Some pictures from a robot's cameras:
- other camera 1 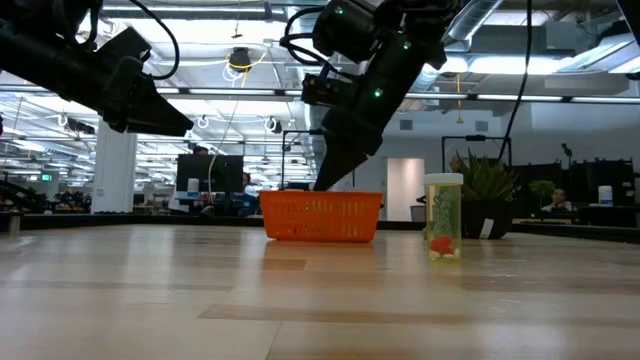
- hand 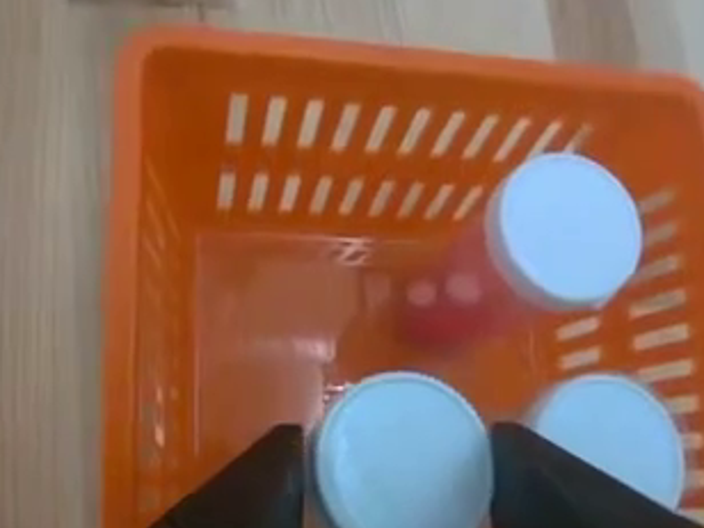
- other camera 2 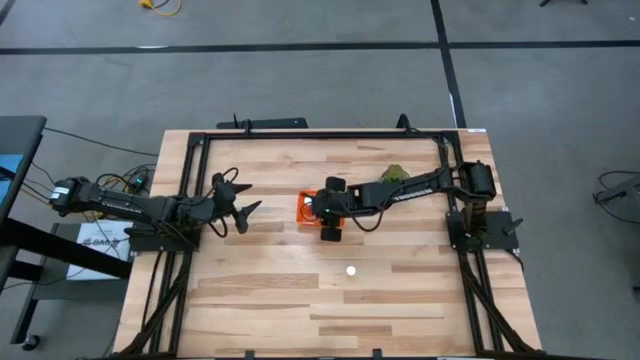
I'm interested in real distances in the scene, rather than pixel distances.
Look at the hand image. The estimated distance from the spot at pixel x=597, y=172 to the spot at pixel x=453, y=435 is 2.1 inches.
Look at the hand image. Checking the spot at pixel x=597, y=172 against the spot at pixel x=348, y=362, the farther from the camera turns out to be the spot at pixel x=348, y=362.
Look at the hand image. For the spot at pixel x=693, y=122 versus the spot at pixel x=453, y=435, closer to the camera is the spot at pixel x=453, y=435.
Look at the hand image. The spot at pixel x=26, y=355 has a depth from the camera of 6.2 inches.
